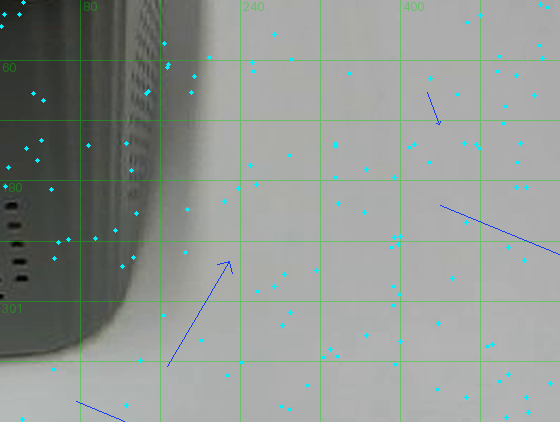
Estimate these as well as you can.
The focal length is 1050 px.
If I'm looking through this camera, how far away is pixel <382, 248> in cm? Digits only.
48.8
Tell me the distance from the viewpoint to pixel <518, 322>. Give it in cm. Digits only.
46.5
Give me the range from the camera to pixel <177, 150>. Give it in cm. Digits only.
52.1
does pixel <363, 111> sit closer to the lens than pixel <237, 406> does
No
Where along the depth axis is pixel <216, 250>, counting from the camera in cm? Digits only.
47.8
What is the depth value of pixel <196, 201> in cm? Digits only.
49.7
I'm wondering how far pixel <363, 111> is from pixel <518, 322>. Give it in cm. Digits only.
14.6
